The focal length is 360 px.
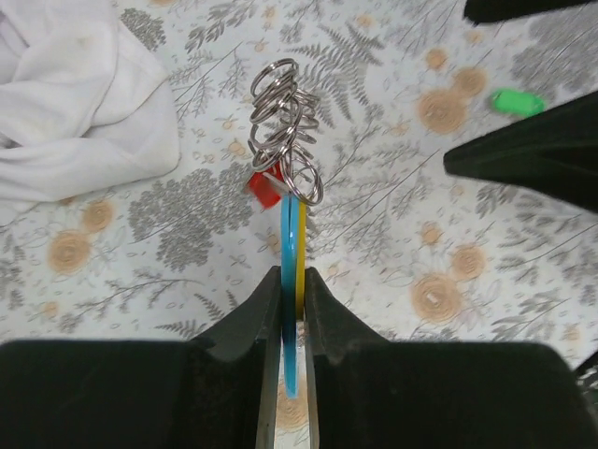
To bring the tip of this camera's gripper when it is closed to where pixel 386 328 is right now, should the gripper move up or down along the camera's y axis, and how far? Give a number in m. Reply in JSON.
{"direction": "down", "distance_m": 0.063}

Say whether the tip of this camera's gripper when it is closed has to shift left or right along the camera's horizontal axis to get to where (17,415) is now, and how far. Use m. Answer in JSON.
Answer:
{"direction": "left", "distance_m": 0.020}

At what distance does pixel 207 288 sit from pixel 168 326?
1.79 inches

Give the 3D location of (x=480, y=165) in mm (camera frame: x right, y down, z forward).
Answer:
(59, -21, 118)

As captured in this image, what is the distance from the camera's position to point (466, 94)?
1.107 ft

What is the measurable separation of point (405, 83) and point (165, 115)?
226 millimetres

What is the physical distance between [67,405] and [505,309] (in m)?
0.329

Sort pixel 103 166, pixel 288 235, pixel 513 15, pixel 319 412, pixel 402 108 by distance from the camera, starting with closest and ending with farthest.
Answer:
pixel 319 412 < pixel 288 235 < pixel 513 15 < pixel 103 166 < pixel 402 108

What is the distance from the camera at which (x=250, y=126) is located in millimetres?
341

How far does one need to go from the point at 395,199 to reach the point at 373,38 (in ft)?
0.541

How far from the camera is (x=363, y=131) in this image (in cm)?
33.4

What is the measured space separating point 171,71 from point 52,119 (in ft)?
0.379

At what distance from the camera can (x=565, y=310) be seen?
29.4 cm

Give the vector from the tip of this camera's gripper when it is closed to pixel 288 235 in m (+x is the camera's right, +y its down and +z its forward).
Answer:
(0.000, -0.017, -0.033)

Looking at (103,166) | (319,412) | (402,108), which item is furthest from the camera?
(402,108)

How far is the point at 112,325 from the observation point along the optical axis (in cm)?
30.8

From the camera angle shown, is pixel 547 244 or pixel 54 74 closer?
pixel 547 244

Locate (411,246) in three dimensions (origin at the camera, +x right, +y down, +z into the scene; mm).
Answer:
(94, 15, 311)

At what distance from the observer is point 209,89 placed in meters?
0.351

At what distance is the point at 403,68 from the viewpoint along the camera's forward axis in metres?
0.346

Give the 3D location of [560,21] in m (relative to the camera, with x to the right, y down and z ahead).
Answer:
(0.251, -0.202, 0.348)

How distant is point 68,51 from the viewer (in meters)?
0.339

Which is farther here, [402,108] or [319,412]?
[402,108]

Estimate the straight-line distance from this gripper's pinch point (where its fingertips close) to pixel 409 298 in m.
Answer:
0.184

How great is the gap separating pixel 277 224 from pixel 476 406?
29.2 cm

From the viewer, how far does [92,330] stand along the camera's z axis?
1.012 feet

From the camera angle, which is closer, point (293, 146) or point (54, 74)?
point (293, 146)
